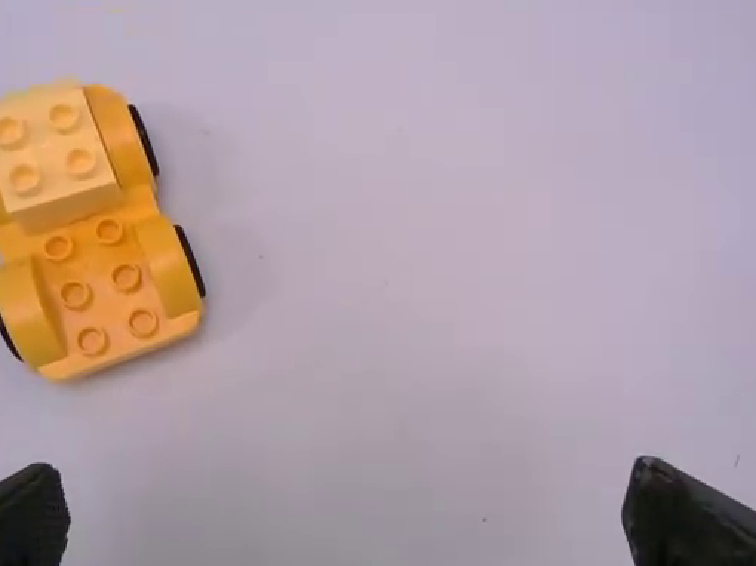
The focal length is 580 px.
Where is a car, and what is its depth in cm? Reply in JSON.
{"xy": [98, 288], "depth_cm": 18.2}
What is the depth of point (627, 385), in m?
0.233
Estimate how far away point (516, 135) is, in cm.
25.5
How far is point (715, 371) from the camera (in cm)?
24.3
